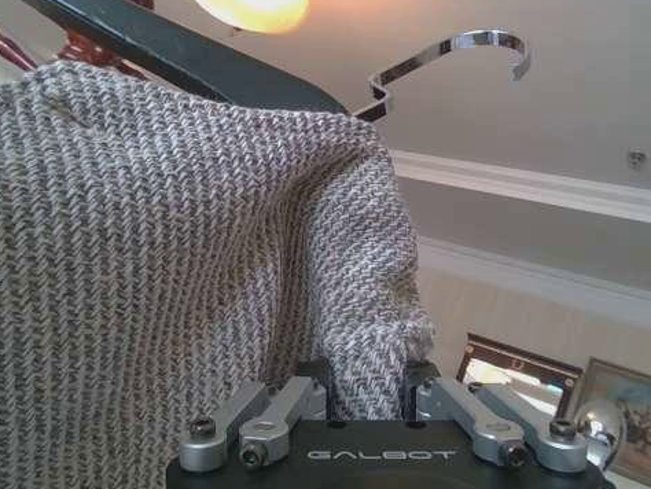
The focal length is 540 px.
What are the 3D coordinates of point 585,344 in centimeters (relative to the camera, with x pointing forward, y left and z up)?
(340.3, -167.3, -64.1)

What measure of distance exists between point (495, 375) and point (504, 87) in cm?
194.5

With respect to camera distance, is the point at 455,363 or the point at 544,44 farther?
the point at 455,363

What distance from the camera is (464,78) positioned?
2.46 m

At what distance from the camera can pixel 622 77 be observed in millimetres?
2034

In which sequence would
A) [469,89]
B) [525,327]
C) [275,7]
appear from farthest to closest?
[525,327]
[469,89]
[275,7]

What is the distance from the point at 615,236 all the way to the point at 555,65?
3.993 feet

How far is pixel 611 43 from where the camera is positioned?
1917mm

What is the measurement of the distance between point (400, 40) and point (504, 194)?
1.09 m

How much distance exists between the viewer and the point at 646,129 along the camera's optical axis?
7.331 feet

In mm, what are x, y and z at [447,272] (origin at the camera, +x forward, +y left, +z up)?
(4014, -911, -212)

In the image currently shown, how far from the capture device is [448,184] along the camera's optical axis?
3176 millimetres

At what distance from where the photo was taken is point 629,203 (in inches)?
105.03

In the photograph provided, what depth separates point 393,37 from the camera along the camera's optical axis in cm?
241.1

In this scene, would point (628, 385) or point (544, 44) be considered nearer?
point (544, 44)

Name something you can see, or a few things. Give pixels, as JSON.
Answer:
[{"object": "knit jacket", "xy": [111, 274]}, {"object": "hanger", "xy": [125, 19]}]

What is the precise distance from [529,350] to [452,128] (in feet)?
5.34

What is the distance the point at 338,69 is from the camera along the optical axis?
111.26 inches
